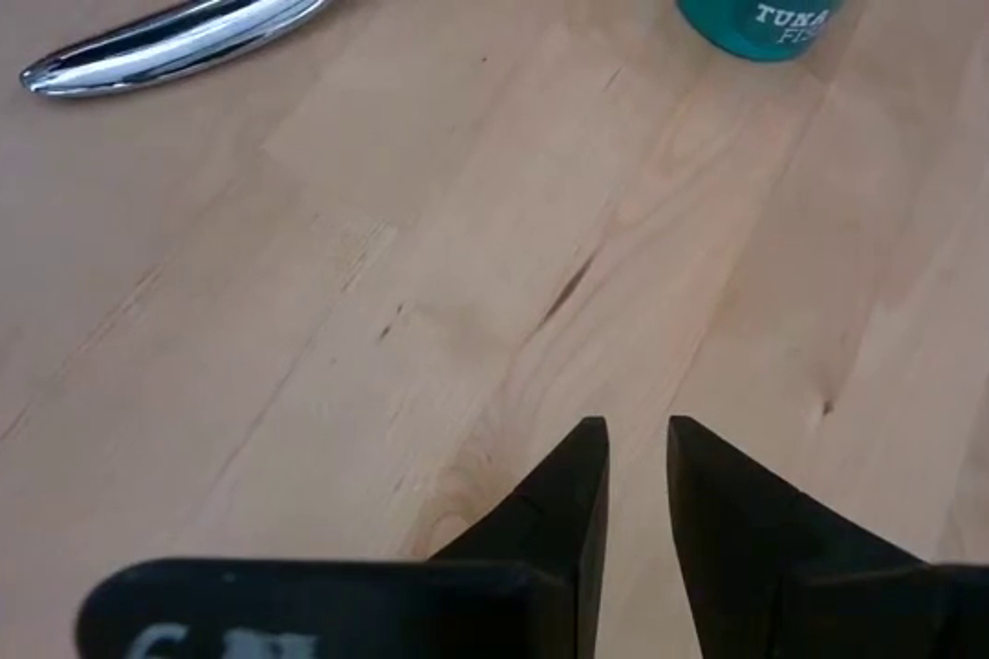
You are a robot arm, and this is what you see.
What translation, sideways and vertical only, points the jaws at the shiny utensil handle?
left by 5.0 inches / up by 2.9 inches
The shiny utensil handle: still ahead of the fingertips after they advance 2 inches in the direction they face?
yes
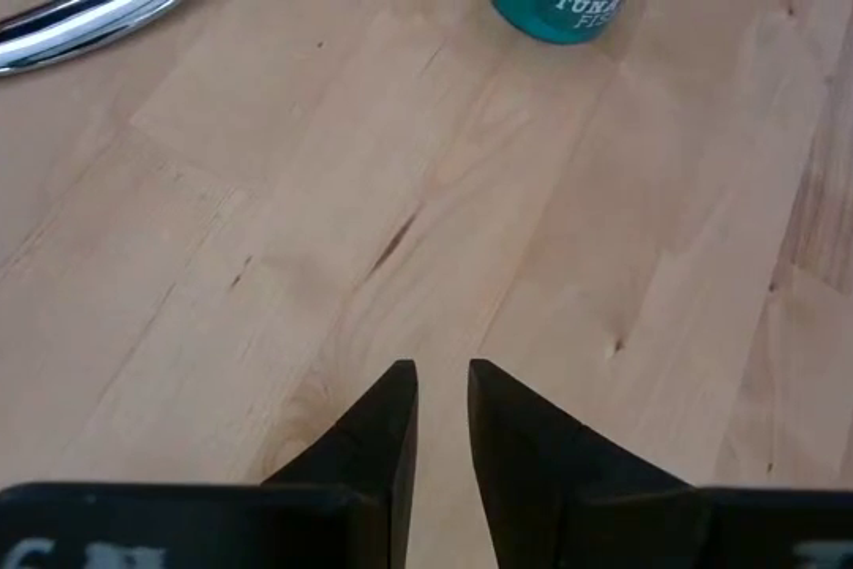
What translation, sideways and vertical only, points the jaws at the shiny utensil handle?
left by 4.6 inches / up by 3.1 inches
The shiny utensil handle: still ahead of the fingertips after they advance 2.4 inches in the direction they face?
yes
